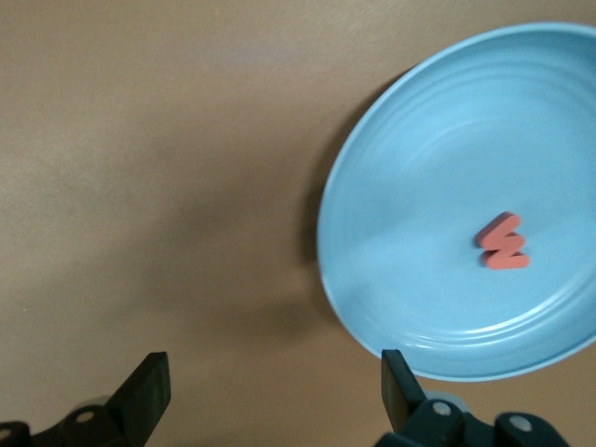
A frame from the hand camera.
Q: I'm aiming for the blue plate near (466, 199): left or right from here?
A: Right, that's it.
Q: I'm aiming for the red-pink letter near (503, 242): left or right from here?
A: Right, that's it.
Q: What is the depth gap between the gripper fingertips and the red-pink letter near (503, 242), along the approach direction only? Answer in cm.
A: Estimated 4.6 cm.
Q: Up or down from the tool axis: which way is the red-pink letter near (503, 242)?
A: You'd move up.
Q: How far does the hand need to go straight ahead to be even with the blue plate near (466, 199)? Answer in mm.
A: That'd be 47 mm.
